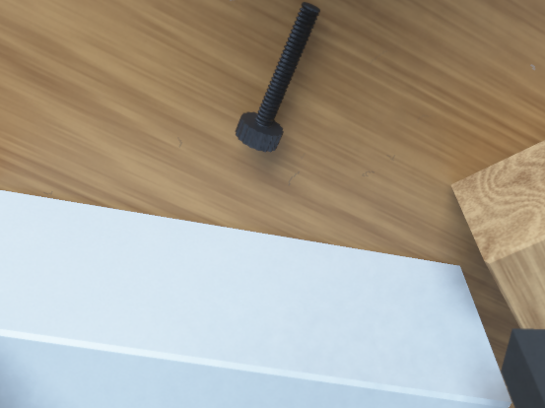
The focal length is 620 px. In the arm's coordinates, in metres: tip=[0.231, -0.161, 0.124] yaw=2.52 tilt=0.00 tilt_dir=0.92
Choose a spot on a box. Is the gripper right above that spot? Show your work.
Box: at (189, 336)
Going straight down, the gripper lands at: (245, 185)
Error right in the image: about -0.008 m
Error up in the image: about -0.011 m
Image right, in the arm's axes = (cos(yaw), sin(yaw)) = (cos(2.52), sin(2.52)) = (-0.813, 0.582)
Image up, in the arm's axes = (-sin(yaw), cos(yaw)) = (-0.582, -0.813)
Move = error right * image right + error up * image up = -0.008 * (-0.813, 0.582) + (-0.011) * (-0.582, -0.813) = (0.013, 0.004) m
Target = tip + move = (0.231, -0.161) + (0.013, 0.004) = (0.244, -0.157) m
Length of the move = sqrt(0.013^2 + 0.004^2) = 0.014 m
Lined up (within 0.02 m)? 0.014 < 0.02, so yes
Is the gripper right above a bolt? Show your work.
Bolt: at (263, 122)
Going straight down, the gripper lands at: (245, 185)
Error right in the image: about 0.005 m
Error up in the image: about 0.019 m
Image right, in the arm's axes = (cos(yaw), sin(yaw)) = (cos(2.52), sin(2.52)) = (-0.813, 0.582)
Image up, in the arm's axes = (-sin(yaw), cos(yaw)) = (-0.582, -0.813)
Move = error right * image right + error up * image up = 0.005 * (-0.813, 0.582) + 0.019 * (-0.582, -0.813) = (-0.015, -0.013) m
Target = tip + move = (0.231, -0.161) + (-0.015, -0.013) = (0.216, -0.174) m
Length of the move = sqrt((-0.015)^2 + (-0.013)^2) = 0.01985 m
Lined up (within 0.02 m)? 0.01985 < 0.02, so yes
